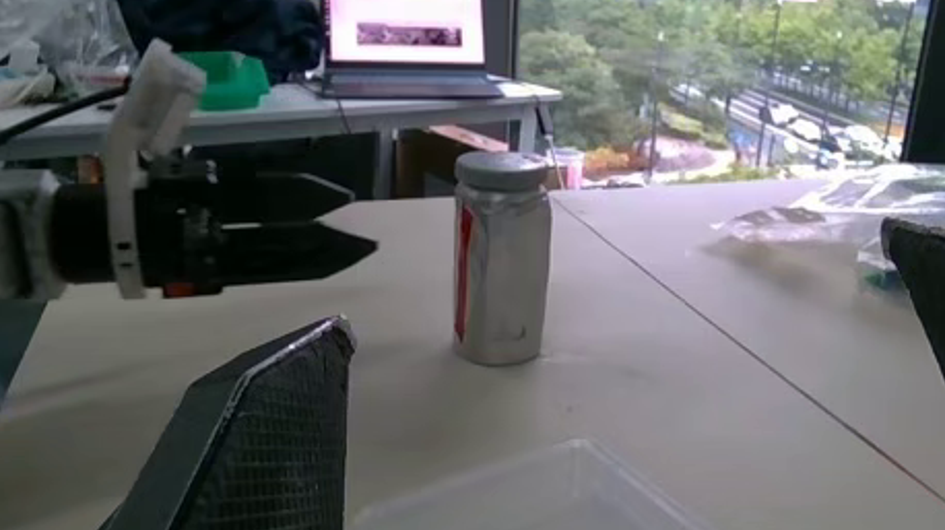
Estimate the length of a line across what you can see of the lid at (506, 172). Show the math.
Real size ≈ 4.7 cm
Endpoints: (457, 172), (545, 172)
Size in the image = 545 - 457 = 88 px
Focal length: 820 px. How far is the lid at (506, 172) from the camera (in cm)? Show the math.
Distance from the camera = focal length · real size / size in the image = 820 · 4.7 / 88 = 43.8 cm
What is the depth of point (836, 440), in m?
0.417
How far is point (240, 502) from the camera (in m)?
0.071
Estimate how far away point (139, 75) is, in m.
0.351
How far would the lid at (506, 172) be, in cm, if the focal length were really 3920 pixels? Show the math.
Distance from the camera = focal length · real size / size in the image = 3920 · 4.7 / 88 = 209.4 cm
